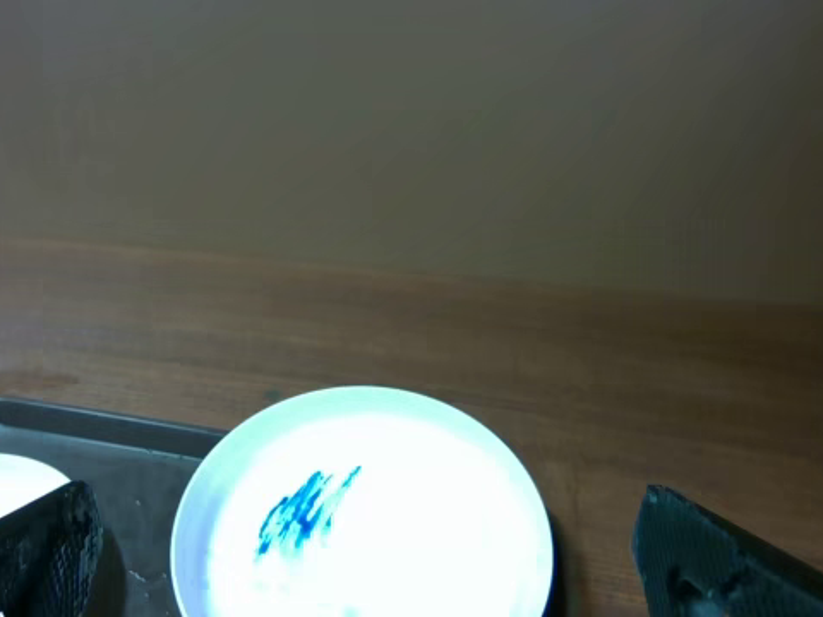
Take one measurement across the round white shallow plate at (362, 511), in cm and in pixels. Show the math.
Real size ≈ 18.6 cm
Edge pixels: (182, 502), (540, 502)
Size in the image = 540 - 182 = 358 px
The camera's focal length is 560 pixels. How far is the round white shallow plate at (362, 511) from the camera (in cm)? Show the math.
Depth = focal length * real size / size in the image = 560 * 18.6 / 358 = 29.1 cm
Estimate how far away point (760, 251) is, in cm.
56.4
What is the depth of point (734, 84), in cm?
49.7
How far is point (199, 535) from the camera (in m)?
0.28
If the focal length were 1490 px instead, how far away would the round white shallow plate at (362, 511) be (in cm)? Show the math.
Depth = focal length * real size / size in the image = 1490 * 18.6 / 358 = 77.4 cm
